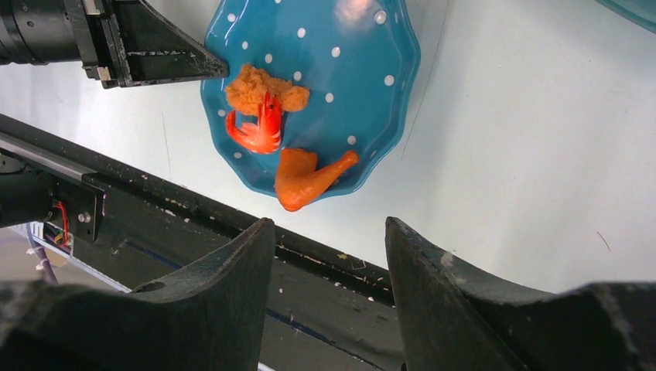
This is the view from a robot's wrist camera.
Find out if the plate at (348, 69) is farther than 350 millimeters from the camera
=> No
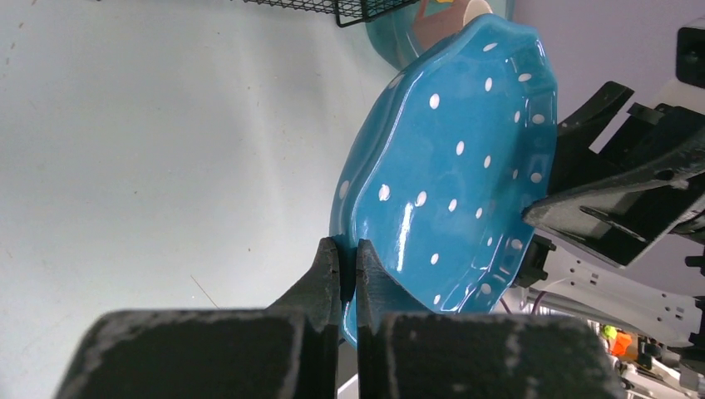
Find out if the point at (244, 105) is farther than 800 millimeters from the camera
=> No
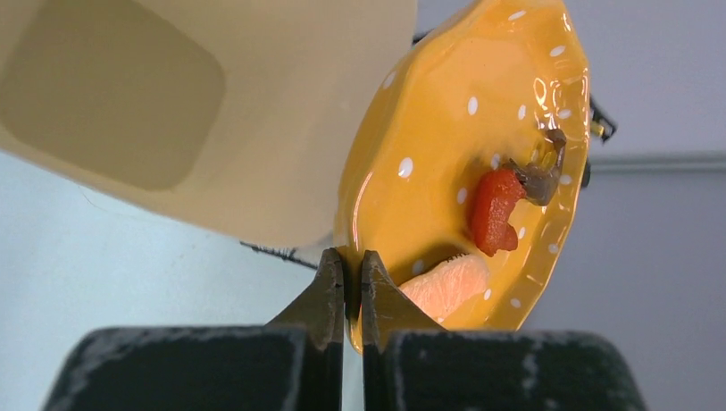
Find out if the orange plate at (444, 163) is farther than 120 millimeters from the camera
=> Yes
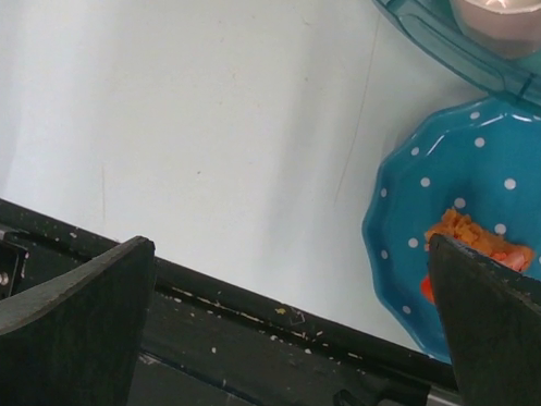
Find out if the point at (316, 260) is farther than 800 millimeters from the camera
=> No
